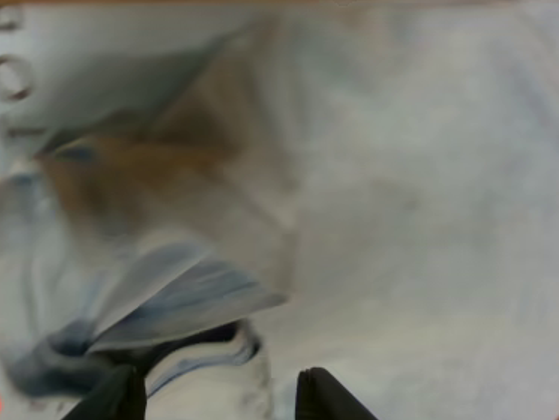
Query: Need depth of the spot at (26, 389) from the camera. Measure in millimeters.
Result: 185 millimeters
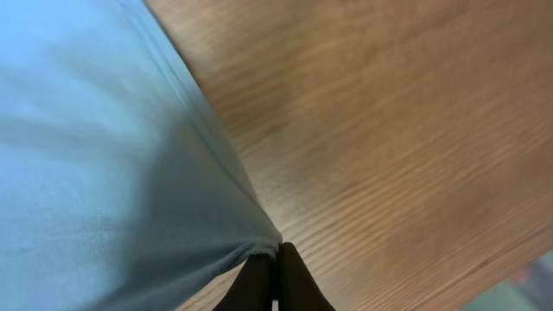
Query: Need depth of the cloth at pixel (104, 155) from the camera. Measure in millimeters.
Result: 218 millimeters
